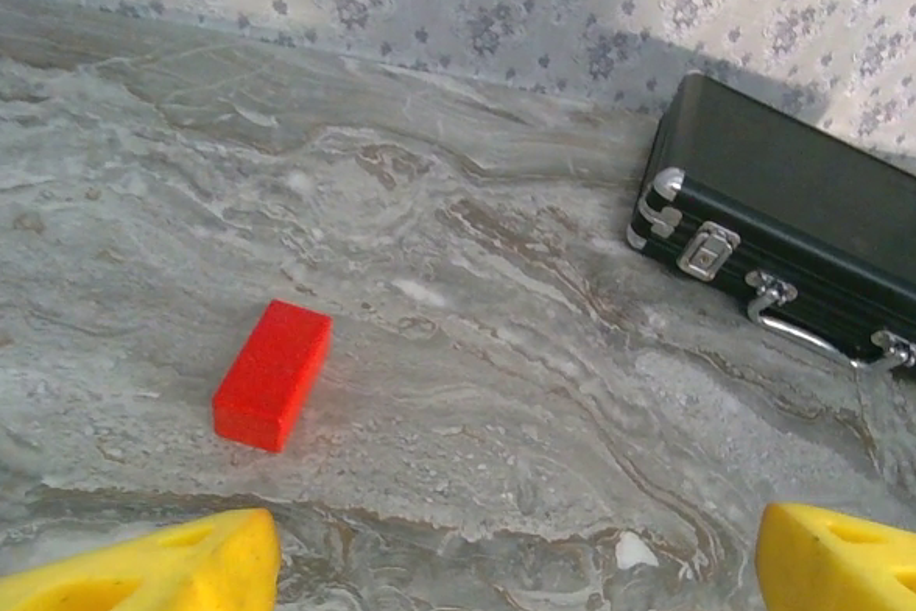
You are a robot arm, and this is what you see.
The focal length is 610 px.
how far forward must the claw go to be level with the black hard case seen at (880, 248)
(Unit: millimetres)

324 millimetres

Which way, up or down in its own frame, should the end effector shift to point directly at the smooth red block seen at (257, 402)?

Down

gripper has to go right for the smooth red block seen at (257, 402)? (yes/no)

No

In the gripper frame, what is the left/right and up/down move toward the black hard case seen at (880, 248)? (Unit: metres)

Right by 0.250 metres, then down by 0.068 metres

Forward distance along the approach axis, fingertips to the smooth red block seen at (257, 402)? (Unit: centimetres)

13.8 centimetres

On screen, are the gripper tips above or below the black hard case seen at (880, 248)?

Below

